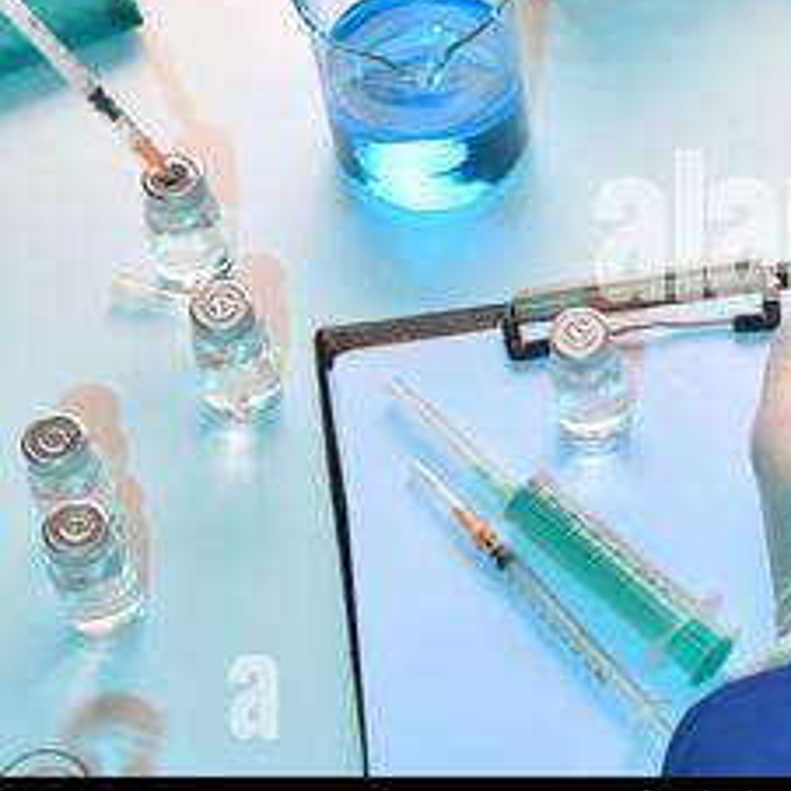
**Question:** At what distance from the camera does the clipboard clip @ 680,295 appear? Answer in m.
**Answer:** Roughly 1.026 meters.

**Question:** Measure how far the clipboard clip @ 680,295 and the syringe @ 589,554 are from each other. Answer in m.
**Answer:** About 0.099 meters, straight-line.

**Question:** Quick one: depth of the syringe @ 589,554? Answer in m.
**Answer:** About 0.972 meters from the camera.

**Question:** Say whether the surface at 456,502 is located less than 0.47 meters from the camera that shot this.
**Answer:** no

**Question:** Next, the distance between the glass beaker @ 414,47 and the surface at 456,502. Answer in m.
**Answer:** Straight line: 0.160 meters.

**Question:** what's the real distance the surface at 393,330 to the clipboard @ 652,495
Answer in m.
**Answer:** approx 0.101 meters

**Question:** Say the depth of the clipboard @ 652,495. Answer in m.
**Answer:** I'd say 0.993 meters.

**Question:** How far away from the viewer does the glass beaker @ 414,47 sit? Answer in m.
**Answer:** Looks like 1.053 meters.

